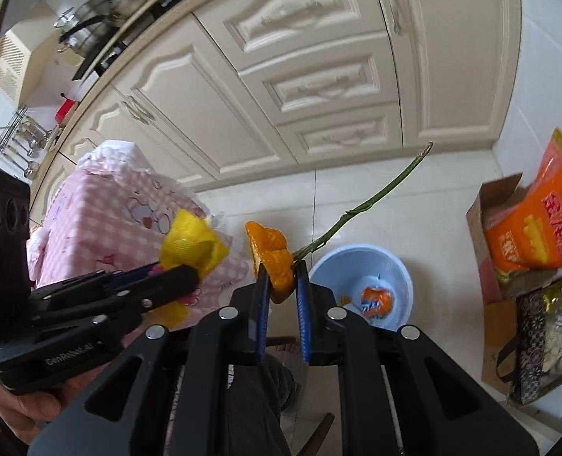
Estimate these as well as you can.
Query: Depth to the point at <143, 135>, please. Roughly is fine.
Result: 31 inches
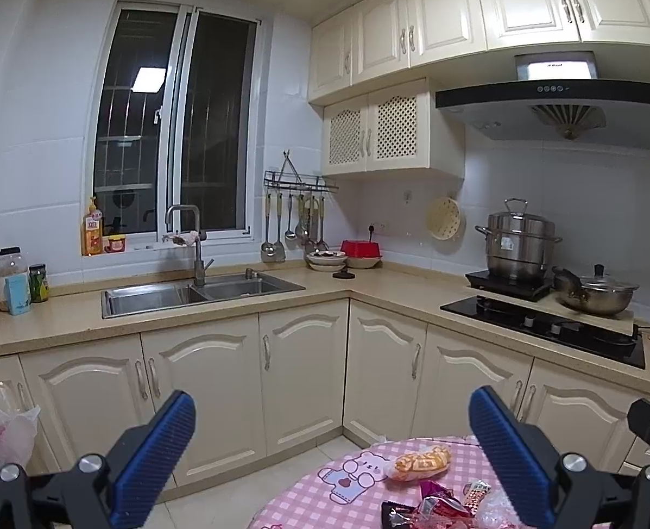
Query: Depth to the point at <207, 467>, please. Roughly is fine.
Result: 44 inches
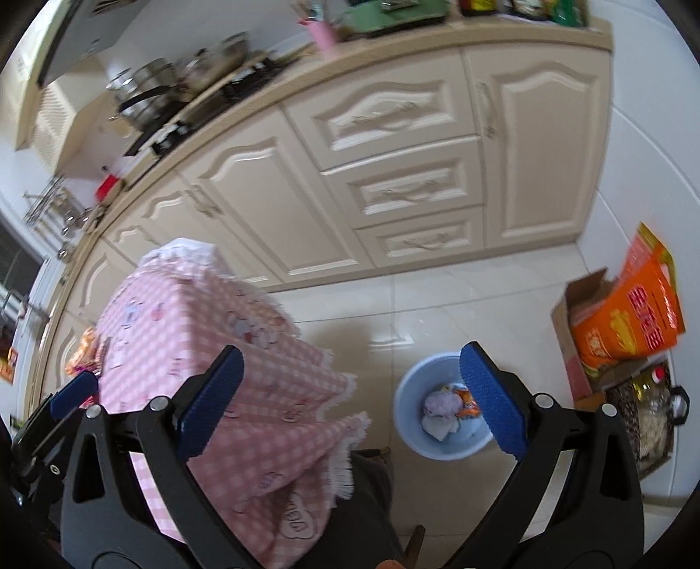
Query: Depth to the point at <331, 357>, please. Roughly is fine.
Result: 22 inches
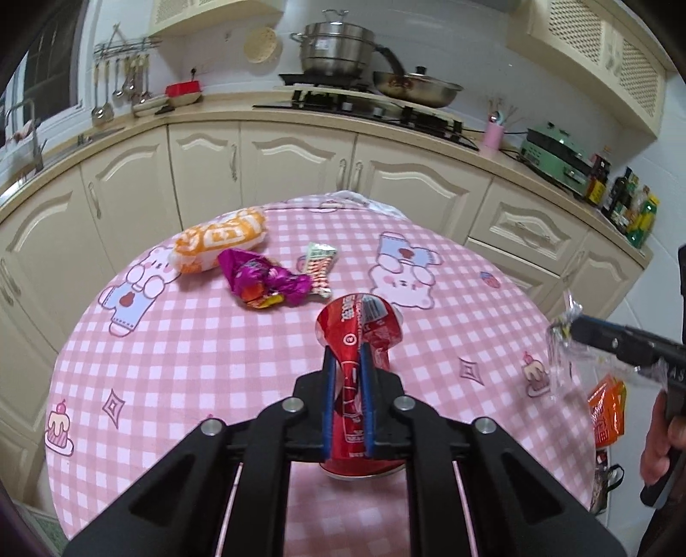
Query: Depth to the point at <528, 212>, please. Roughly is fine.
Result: 25 inches
